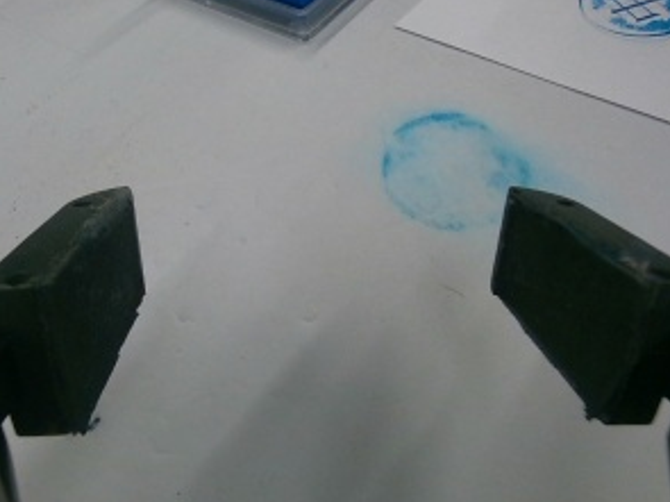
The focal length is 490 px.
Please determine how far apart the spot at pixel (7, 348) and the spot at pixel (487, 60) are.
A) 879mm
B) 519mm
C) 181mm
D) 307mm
C
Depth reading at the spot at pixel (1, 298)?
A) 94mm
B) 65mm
B
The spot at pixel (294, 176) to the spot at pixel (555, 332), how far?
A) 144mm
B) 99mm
B
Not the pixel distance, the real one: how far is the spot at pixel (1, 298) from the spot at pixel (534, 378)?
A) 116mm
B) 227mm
A
